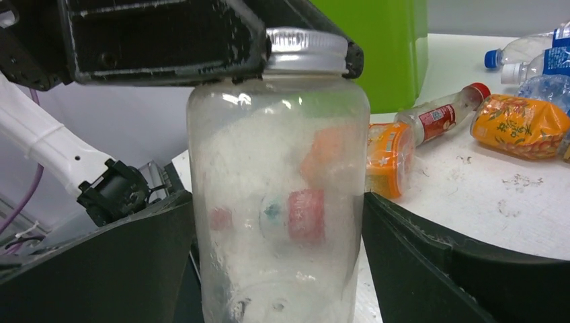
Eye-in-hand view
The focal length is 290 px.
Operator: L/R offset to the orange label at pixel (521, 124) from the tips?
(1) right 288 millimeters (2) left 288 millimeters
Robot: 1
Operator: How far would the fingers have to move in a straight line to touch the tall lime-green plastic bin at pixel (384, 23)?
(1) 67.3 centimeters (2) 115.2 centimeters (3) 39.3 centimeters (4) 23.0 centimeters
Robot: 3
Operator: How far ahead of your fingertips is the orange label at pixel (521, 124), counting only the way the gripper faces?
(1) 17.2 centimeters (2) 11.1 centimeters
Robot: 1
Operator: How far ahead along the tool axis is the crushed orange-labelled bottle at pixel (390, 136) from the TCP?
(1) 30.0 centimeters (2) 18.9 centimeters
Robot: 2
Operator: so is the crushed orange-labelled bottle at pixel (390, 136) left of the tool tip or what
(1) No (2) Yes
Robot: 1
